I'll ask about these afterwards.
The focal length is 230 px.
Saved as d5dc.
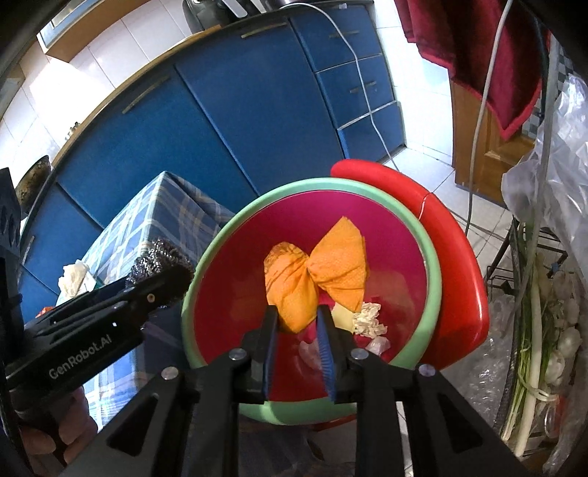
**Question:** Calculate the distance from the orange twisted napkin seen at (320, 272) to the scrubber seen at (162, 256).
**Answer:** 4.1 inches

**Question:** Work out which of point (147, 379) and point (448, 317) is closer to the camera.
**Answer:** Point (147, 379)

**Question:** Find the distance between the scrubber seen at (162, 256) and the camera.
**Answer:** 5.2 inches

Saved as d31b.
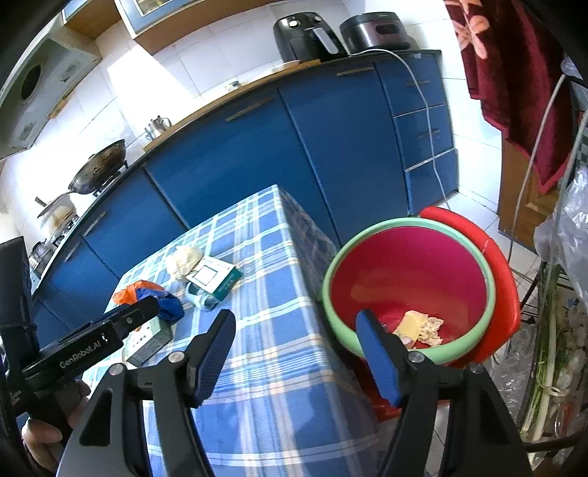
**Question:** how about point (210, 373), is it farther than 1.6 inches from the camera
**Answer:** Yes

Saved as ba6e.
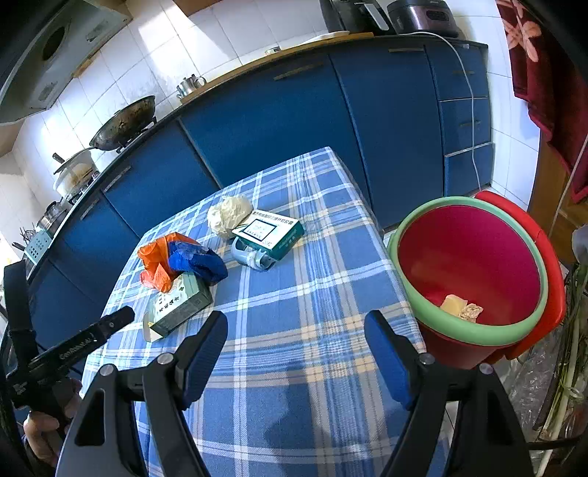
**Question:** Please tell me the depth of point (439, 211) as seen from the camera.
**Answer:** 12.0 inches

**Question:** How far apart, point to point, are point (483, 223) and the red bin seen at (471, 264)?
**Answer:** 3.7 inches

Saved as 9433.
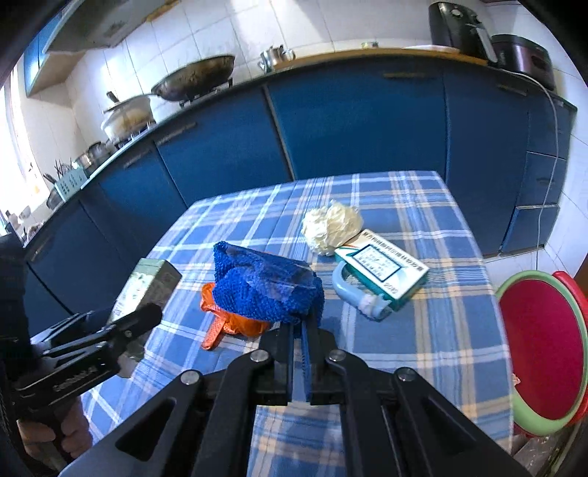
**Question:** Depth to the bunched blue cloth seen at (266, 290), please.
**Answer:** 4.2 inches

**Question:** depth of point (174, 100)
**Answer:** 23.7 inches

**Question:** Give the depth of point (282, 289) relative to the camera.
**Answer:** 4.2 inches

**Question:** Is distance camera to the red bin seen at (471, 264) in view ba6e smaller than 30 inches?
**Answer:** Yes

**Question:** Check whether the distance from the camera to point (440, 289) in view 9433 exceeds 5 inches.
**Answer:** Yes

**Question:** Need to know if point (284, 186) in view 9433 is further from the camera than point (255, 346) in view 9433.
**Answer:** Yes

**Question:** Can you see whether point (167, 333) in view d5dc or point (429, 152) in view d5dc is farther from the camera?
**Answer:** Point (429, 152) in view d5dc

